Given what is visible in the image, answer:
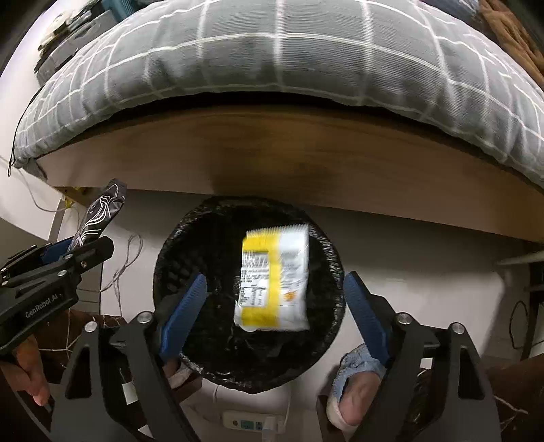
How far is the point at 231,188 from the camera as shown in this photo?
0.294 m

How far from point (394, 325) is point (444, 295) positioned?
58.4 centimetres

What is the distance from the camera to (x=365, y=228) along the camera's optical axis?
20.45 inches

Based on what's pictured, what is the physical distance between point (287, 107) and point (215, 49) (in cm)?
7.5

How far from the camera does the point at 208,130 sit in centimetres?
17.8

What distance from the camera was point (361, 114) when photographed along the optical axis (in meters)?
0.139

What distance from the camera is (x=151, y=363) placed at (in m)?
0.046

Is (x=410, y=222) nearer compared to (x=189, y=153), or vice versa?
(x=189, y=153)

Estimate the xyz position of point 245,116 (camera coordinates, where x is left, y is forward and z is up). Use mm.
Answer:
(26, 157, 87)

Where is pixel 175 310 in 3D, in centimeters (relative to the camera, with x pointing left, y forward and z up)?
(4.4, 7.6, -3.8)

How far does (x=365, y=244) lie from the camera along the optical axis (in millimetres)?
506

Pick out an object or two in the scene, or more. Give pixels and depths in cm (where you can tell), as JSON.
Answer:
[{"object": "black-lined bin", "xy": [163, 258], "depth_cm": 28.9}, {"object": "yellow packet", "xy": [272, 279]}]

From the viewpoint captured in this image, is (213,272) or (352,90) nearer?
(352,90)

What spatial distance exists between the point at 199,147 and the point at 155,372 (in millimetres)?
211

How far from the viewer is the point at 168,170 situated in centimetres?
26.2

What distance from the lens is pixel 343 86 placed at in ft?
0.316

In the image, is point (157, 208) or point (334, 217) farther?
point (157, 208)
